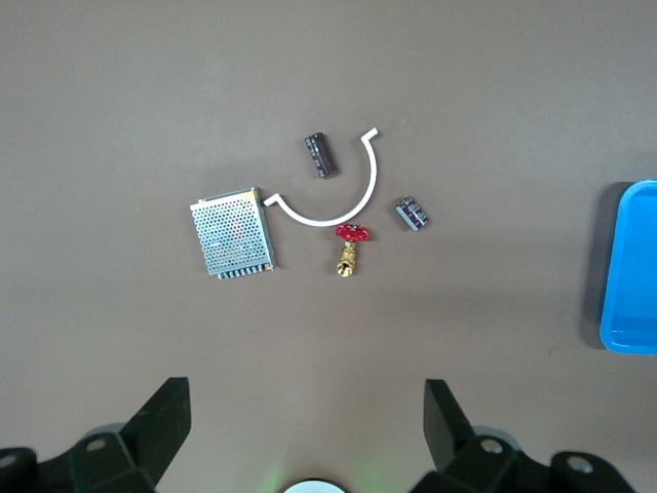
What's the 3D distance the spot at (x=172, y=300) to the spot at (x=539, y=296)?
a) 23.4 inches
b) 40.6 inches
c) 7.8 inches
d) 13.5 inches
Answer: a) 23.4 inches
What depth would a depth sensor at the camera report for the spot at (x=172, y=300)?
a) 25.9 inches
b) 47.0 inches
Answer: a) 25.9 inches
Please report the distance between the lens and the spot at (x=539, y=296).
a) 15.2 inches
b) 5.8 inches
c) 24.7 inches
d) 9.4 inches
Answer: c) 24.7 inches
The spot at (x=7, y=347) is how far from the spot at (x=206, y=247)?
a) 9.0 inches
b) 16.6 inches
Answer: b) 16.6 inches
Can you measure the spot at (x=542, y=304) to the spot at (x=633, y=456)?
a) 34.1 inches
b) 12.5 inches
c) 20.7 inches
d) 56.4 inches
Answer: b) 12.5 inches
Has the spot at (x=426, y=184) got more than 20 inches of space between it and the camera?
a) No
b) Yes
Answer: b) Yes
depth from camera for the spot at (x=542, y=304)
a) 13.6 inches
b) 24.8 inches
Answer: b) 24.8 inches
